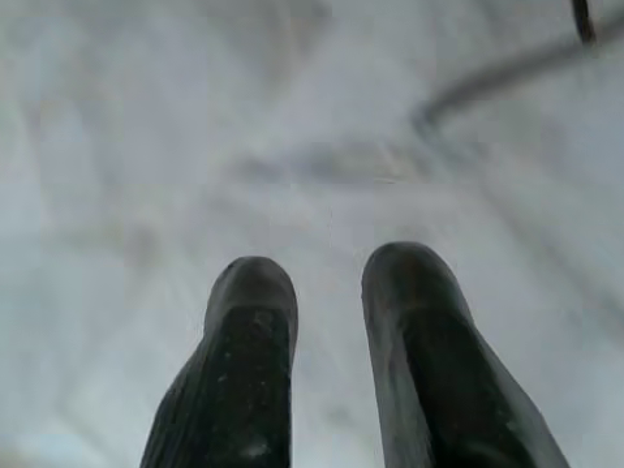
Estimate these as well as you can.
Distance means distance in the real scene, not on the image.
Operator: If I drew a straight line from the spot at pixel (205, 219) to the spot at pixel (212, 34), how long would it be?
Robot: 0.342 m.
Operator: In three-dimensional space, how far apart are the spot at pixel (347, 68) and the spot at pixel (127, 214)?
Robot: 0.422 m.
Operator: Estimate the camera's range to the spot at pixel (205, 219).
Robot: 0.808 m.
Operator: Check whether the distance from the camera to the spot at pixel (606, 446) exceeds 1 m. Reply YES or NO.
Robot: NO.
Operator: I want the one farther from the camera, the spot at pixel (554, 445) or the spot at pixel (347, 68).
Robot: The spot at pixel (347, 68).
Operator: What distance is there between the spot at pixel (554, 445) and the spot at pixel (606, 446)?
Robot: 0.687 m.
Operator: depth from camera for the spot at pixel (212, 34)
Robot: 0.919 m.
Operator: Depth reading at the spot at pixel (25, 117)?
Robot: 0.911 m.
